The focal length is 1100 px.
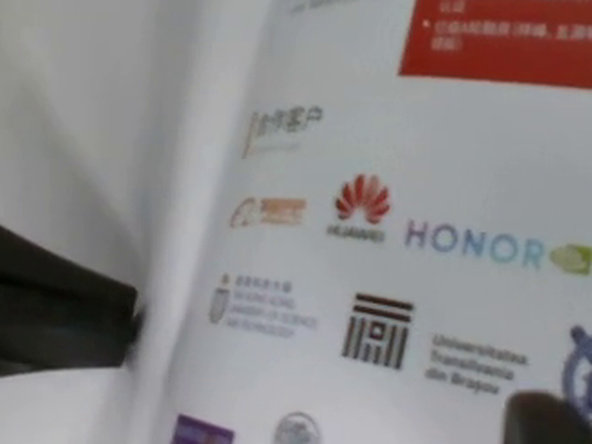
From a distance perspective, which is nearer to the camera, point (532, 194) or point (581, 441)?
point (581, 441)

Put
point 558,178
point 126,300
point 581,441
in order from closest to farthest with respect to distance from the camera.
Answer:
point 581,441, point 558,178, point 126,300

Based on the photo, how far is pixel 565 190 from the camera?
0.181 metres

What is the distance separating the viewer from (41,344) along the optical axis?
0.250 meters

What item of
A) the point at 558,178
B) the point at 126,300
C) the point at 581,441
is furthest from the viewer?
the point at 126,300

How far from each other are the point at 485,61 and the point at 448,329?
4.9 centimetres

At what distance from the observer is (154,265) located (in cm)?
27.3

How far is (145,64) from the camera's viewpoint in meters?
0.304

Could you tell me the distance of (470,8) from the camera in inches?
7.99

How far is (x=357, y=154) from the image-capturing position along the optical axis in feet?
0.698

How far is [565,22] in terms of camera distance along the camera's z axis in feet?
0.624

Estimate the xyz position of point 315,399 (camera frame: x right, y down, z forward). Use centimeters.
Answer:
(0.3, 3.2, 20.1)

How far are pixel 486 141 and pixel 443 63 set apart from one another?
0.020m

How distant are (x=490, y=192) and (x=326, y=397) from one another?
47mm

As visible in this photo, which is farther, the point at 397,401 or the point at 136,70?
the point at 136,70

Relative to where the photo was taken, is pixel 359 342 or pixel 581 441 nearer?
pixel 581 441

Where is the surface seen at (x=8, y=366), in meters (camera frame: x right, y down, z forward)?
(-0.066, 0.033, 0.256)

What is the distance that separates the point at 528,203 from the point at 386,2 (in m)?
0.058

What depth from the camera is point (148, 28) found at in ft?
1.014

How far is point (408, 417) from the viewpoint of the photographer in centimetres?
18.6

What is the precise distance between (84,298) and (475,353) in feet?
0.333

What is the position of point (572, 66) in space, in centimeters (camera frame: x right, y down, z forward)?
(4.7, -2.6, 18.7)
